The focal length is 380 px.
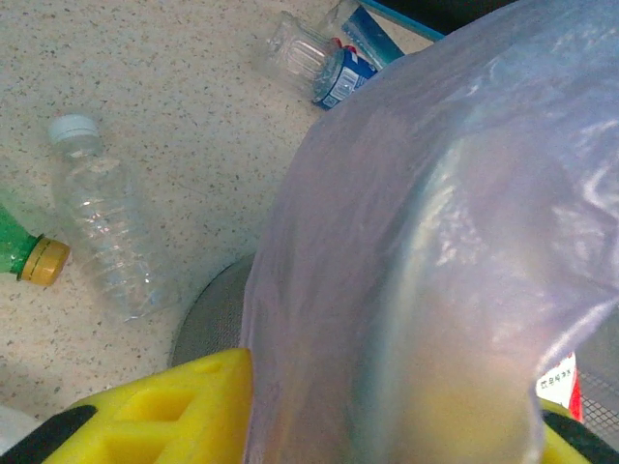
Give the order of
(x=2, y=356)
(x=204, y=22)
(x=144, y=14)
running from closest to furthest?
(x=2, y=356) → (x=144, y=14) → (x=204, y=22)

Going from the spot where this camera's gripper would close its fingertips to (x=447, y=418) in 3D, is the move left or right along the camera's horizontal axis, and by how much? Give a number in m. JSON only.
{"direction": "right", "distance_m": 0.018}

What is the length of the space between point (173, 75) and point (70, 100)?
90mm

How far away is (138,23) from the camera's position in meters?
0.338

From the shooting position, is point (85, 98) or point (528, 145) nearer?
point (528, 145)

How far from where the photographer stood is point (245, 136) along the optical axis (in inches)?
14.51

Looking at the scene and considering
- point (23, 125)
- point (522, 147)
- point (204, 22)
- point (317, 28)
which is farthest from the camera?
point (317, 28)

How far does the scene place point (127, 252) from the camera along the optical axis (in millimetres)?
290

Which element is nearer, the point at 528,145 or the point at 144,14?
the point at 528,145

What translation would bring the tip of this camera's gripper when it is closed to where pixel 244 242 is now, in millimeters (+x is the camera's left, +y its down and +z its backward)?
(61, -24, -253)

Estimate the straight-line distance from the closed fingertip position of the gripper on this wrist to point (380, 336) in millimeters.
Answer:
43

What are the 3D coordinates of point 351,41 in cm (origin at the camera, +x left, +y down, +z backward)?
(-5.0, -22.7, -44.6)

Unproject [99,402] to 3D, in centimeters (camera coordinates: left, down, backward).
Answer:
(3.6, 3.0, -6.5)

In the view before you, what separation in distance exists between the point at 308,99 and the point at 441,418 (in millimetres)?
399

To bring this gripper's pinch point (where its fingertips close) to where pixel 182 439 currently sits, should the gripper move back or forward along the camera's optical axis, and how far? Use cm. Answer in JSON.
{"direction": "back", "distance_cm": 3.8}

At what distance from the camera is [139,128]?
0.320 metres

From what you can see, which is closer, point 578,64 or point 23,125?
point 578,64

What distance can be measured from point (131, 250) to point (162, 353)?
0.084 meters

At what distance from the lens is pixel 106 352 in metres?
0.275

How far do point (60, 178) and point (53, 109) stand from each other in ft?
0.193

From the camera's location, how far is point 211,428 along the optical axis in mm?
61

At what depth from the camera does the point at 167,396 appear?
0.070m

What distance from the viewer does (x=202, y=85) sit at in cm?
35.7

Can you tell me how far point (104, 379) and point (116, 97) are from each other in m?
0.226

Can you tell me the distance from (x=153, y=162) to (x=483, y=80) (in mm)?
303

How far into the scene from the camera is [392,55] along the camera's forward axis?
0.425m

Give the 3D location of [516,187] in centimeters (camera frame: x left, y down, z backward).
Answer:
(-3.4, -0.7, -6.0)
